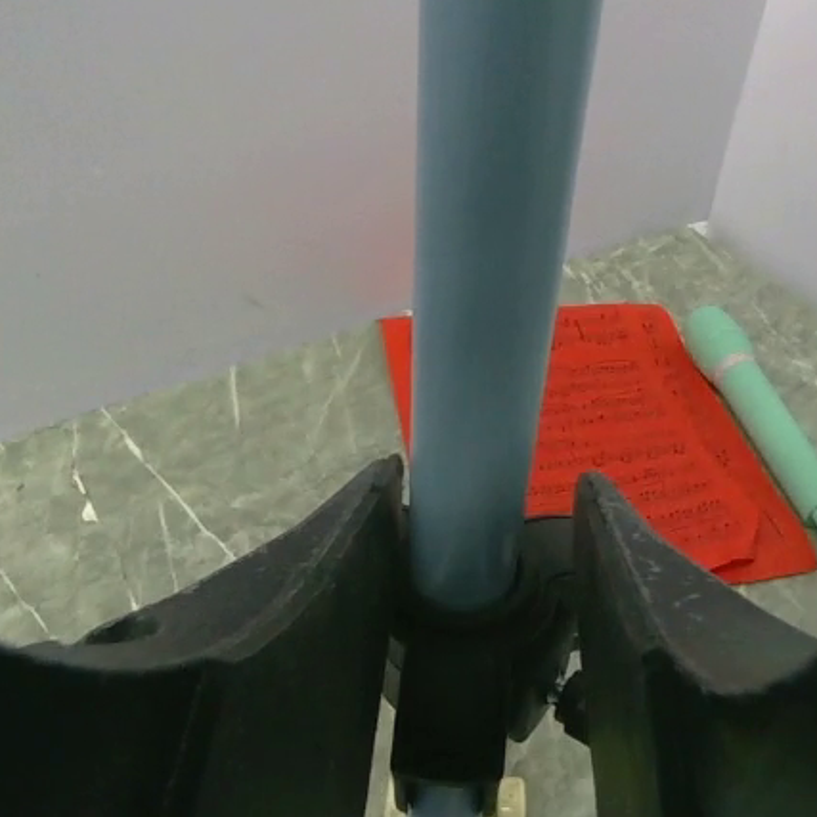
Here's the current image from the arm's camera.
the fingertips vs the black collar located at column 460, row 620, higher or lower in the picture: higher
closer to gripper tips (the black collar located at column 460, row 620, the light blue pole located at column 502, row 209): the black collar
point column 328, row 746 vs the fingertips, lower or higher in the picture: lower
